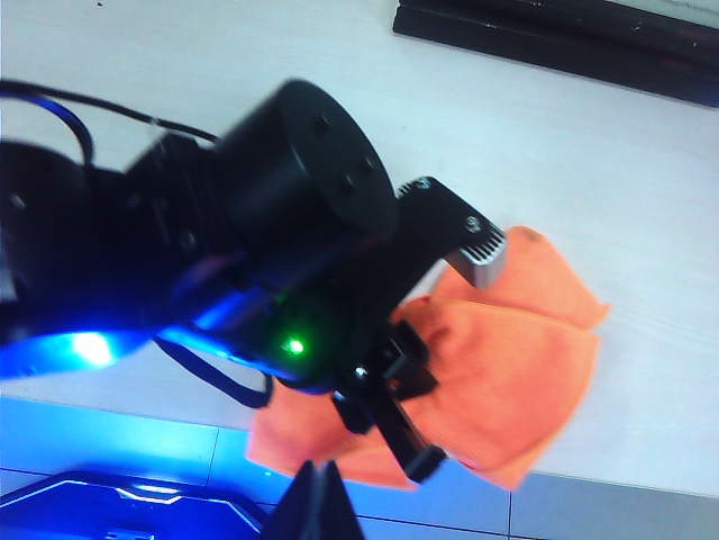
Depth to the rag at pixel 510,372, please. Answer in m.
approx. 0.310 m
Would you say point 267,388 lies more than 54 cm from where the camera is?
no
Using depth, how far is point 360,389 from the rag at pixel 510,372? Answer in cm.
approx. 10.9 cm
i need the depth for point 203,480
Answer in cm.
approx. 99.0 cm
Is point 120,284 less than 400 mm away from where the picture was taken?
yes
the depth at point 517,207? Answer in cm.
approx. 39.4 cm
